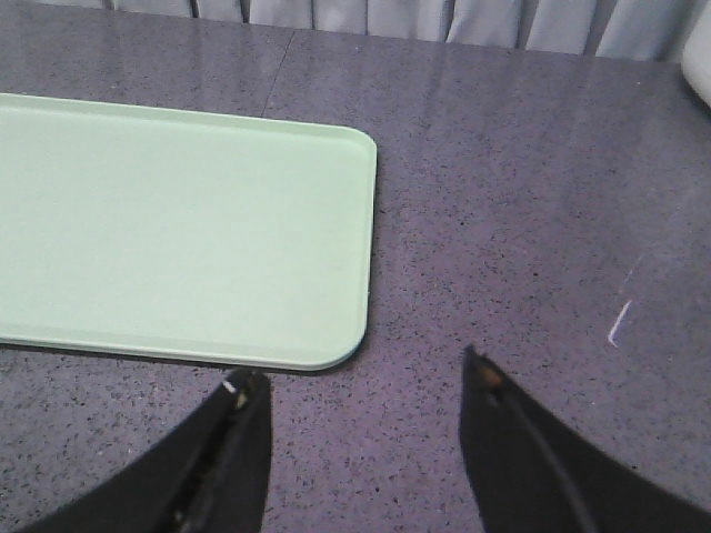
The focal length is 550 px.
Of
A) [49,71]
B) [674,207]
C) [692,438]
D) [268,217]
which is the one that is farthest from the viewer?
[49,71]

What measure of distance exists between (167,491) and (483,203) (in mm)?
412

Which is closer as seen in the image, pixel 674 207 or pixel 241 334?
pixel 241 334

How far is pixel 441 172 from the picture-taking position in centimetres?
48.2

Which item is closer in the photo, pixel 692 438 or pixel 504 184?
pixel 692 438

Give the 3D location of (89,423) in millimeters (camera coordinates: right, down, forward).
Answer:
(-139, 90, 292)

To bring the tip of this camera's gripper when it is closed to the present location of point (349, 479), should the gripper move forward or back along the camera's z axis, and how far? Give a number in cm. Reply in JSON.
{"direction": "forward", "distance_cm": 16.2}

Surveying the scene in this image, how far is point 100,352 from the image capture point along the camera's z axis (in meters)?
0.32

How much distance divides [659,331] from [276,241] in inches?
10.53

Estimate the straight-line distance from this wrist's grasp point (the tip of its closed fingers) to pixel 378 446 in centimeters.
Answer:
18.9

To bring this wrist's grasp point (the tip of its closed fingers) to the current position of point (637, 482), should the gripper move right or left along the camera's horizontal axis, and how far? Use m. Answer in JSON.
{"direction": "right", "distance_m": 0.033}

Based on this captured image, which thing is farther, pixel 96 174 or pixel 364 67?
pixel 364 67

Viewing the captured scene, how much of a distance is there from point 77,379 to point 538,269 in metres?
0.31

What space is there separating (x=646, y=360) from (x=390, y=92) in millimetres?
367

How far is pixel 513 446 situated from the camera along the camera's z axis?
0.08m

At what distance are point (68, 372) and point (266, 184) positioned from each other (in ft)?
0.67

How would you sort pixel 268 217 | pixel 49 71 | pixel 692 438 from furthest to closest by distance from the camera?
pixel 49 71 → pixel 268 217 → pixel 692 438

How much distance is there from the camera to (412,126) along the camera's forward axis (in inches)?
21.18

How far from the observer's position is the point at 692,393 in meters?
0.33

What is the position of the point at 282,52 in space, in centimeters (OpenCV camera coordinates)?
(-8.1, -23.4, 63.9)

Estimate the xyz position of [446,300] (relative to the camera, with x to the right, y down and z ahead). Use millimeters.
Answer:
(64, 32, 372)

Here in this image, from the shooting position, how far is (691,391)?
330 millimetres

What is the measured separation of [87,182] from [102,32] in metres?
0.30

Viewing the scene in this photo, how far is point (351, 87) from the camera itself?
588 millimetres

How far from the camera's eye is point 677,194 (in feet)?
1.57

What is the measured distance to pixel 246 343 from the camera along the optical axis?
1.092 ft

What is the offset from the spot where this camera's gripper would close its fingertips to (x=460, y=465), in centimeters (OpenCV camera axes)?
(5.4, 7.9, 17.0)
